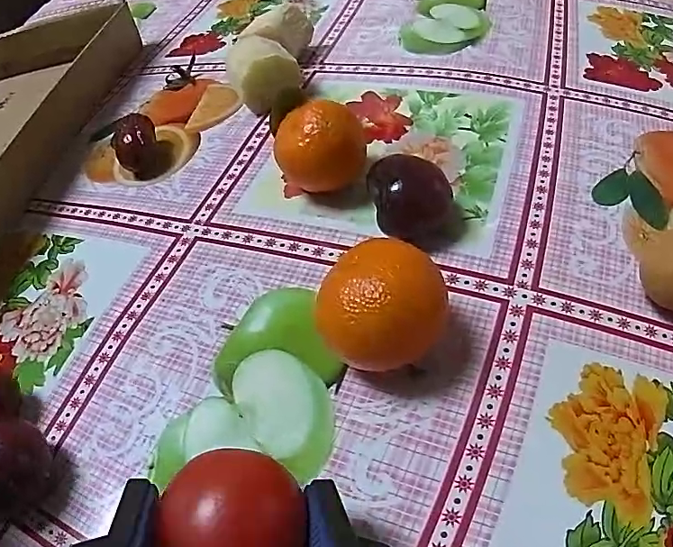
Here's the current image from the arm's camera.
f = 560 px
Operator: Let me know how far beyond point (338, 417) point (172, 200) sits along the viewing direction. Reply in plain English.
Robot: The camera's distance to point (172, 200) is greater than its distance to point (338, 417) by 7.7 cm.
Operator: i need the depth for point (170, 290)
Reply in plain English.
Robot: The depth of point (170, 290) is 19.2 cm.
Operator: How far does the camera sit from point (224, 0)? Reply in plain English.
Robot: The distance between the lens and point (224, 0) is 36.7 cm.
